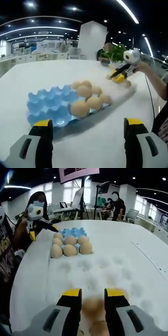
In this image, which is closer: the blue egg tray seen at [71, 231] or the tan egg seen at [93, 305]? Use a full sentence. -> Of the blue egg tray seen at [71, 231] and the tan egg seen at [93, 305], the lower depth value goes to the tan egg.
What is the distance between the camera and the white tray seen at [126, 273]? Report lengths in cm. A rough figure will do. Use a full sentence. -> The range from the camera to the white tray seen at [126, 273] is 18 centimetres.
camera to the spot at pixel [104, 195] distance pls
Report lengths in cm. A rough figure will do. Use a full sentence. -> In this image, the depth of the spot at pixel [104, 195] is roughly 313 centimetres.
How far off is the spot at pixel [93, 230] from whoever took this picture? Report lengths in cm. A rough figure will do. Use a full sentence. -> From the viewpoint of this photo, the spot at pixel [93, 230] is 45 centimetres away.
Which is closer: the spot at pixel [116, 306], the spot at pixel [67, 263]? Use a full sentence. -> Checking the spot at pixel [116, 306] against the spot at pixel [67, 263], the one with less depth is the spot at pixel [116, 306].
